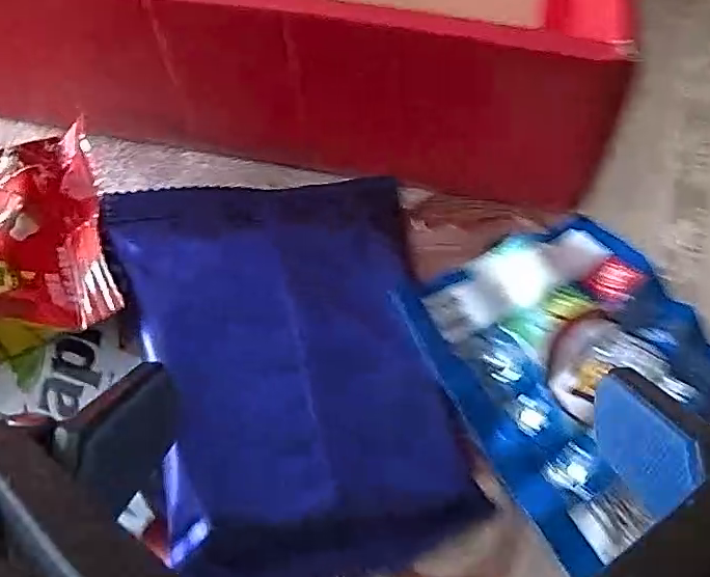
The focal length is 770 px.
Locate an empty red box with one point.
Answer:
[223, 69]

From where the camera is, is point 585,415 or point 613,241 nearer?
point 585,415

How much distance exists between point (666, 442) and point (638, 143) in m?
0.14

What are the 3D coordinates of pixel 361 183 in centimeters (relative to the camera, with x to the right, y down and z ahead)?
(0.2, -2.8, 20.7)

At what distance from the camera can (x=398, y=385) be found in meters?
0.18

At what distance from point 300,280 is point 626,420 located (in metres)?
0.09

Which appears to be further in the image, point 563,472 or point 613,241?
point 613,241

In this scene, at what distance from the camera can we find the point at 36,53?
0.660 ft

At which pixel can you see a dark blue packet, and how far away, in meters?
(296, 360), 0.178 meters

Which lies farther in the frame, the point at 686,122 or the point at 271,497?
the point at 686,122

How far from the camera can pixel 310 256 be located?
191 millimetres

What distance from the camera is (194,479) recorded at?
0.16m

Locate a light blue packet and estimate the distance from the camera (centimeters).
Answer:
[543, 307], 19.1 centimeters

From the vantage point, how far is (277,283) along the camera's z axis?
186 mm

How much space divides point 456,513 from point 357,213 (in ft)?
0.26

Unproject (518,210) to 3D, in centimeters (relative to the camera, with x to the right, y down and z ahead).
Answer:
(4.7, -2.2, 21.7)

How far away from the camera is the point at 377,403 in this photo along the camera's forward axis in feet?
0.59

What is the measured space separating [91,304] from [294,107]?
0.239ft

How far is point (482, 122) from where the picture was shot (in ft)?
0.61

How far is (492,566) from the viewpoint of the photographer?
178 mm
